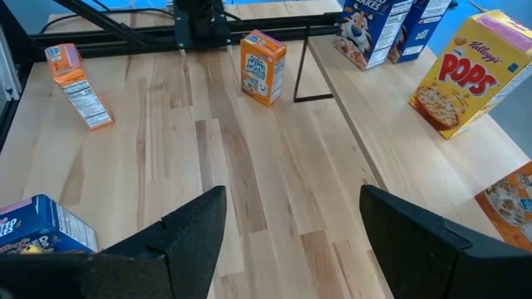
Prompt: Within the frame, could more equal-width items be lined up side by side to the left of the yellow cereal box at (483, 66) than to its right?
Response: Yes

Prompt: Of right or left, which half of the picture contains the part of the blue cereal box at (39, 224)?
Response: Left

Prompt: Would a gripper nudging the blue cereal box at (39, 224) straight to the image's closest side edge push it left or right?
Response: Left

